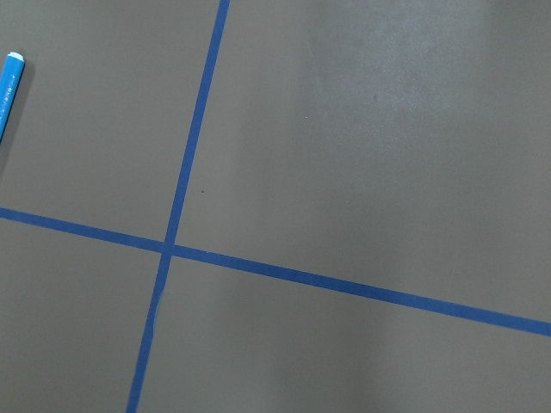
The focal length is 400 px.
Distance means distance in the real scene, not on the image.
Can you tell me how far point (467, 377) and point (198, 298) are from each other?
0.23m

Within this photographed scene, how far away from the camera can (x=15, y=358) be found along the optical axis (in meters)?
0.38

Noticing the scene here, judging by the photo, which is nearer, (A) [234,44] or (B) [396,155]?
(B) [396,155]

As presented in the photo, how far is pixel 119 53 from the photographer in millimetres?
393

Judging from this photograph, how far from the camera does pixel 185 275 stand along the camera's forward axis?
358mm

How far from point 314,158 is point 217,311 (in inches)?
6.28

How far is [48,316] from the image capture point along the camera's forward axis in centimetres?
37.4

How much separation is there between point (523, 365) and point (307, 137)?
252 millimetres

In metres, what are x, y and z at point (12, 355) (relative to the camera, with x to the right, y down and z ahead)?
(-0.250, 0.144, 0.376)

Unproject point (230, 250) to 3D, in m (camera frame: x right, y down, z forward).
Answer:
(-0.040, 0.041, 0.354)

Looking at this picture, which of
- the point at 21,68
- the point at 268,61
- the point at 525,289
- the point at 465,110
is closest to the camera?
the point at 525,289

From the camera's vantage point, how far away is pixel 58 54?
40.4 centimetres

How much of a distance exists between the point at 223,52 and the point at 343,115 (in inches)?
5.14

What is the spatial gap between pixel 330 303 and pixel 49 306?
10.37 inches

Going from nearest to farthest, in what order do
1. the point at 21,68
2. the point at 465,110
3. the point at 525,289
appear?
the point at 525,289
the point at 465,110
the point at 21,68

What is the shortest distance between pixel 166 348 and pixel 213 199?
0.14m

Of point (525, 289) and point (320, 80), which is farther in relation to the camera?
point (320, 80)

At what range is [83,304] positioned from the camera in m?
0.37

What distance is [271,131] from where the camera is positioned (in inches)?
14.18

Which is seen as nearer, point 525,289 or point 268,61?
point 525,289

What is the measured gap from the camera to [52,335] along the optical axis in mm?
371

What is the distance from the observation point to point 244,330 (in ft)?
1.13

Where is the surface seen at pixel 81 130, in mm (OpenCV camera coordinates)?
(-191, -74, 390)
